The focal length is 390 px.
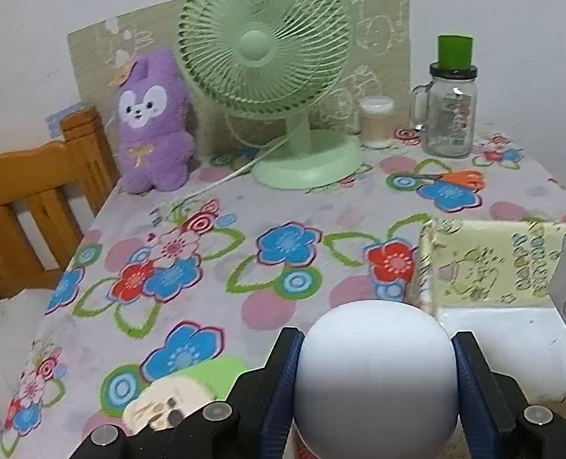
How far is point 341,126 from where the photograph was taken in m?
0.678

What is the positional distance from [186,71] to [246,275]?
26.0 cm

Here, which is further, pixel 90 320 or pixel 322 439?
pixel 90 320

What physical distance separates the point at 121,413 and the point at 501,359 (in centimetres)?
32.3

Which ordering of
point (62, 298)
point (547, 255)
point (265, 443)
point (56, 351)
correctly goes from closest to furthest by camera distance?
point (265, 443), point (547, 255), point (56, 351), point (62, 298)

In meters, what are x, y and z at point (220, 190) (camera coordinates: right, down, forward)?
(-0.095, -0.057, 0.577)

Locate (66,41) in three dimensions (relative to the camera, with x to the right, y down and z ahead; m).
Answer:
(-0.407, -0.324, 0.560)

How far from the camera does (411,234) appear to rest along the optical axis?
420mm

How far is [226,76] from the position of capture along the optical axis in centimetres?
42.6

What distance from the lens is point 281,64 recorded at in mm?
406

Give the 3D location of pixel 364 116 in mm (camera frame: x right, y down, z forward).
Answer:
(123, -180, 591)

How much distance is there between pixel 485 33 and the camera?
0.566m

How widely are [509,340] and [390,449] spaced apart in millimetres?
241

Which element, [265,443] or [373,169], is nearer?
[265,443]

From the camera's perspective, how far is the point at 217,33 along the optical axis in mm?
396

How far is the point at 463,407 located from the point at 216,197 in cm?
50.1

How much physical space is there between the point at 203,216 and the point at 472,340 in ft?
1.510

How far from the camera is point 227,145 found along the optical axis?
0.691 m

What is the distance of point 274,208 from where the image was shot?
1.678 feet

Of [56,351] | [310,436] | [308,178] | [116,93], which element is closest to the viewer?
[310,436]

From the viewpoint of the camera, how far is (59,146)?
0.631 m

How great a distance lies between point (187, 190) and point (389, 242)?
1.085ft
